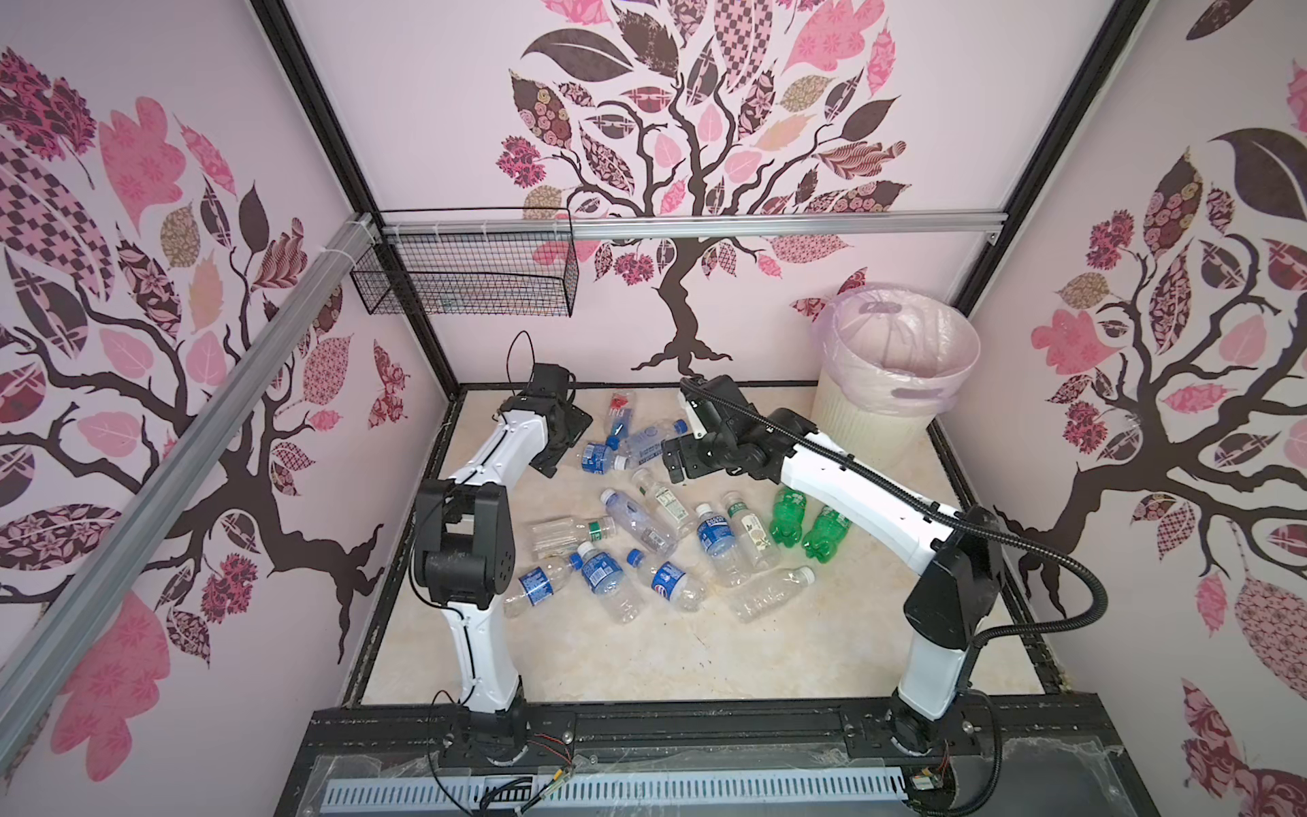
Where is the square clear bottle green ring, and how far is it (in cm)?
(555, 536), 95.3 cm
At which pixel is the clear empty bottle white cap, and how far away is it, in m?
(747, 601), 0.881 m
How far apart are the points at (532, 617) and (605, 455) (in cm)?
34.0
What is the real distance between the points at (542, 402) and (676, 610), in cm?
44.1
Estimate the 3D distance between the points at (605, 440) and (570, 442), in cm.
20.1
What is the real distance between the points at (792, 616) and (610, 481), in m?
0.445
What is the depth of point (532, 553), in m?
0.899
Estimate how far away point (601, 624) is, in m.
0.863
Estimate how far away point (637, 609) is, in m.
0.855
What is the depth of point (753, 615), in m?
0.862
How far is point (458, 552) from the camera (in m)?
0.535
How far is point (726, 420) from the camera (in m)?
0.632
